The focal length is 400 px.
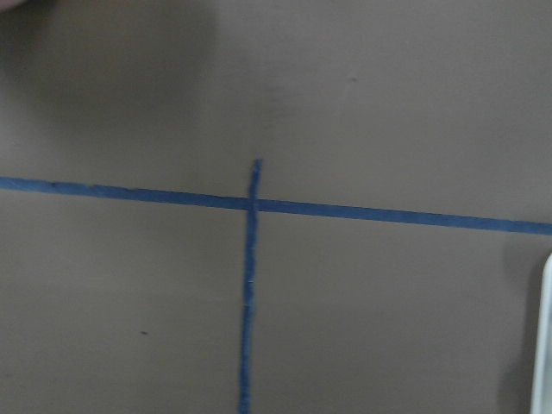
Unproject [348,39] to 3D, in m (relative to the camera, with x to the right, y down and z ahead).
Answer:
(0.059, -0.139, 0.327)

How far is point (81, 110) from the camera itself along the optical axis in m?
0.32

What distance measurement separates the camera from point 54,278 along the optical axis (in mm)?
327

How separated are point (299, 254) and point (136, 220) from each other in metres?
0.14

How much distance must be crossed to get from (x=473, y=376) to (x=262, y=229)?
21.8 cm

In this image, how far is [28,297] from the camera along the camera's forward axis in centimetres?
32.7

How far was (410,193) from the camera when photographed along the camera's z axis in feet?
1.09

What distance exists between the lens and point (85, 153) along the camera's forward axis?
32.4 centimetres

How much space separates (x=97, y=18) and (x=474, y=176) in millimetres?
333

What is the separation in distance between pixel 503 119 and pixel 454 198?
77mm

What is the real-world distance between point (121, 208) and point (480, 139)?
302 mm

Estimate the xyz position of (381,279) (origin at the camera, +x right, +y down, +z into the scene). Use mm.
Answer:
(88, 59, 334)

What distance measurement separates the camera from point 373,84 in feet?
1.08

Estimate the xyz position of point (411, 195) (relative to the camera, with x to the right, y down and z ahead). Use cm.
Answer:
(11.2, -1.2, 33.3)

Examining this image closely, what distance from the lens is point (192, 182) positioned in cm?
32.7

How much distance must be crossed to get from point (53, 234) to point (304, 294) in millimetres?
211

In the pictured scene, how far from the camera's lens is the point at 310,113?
0.33m

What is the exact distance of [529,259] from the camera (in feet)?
1.11
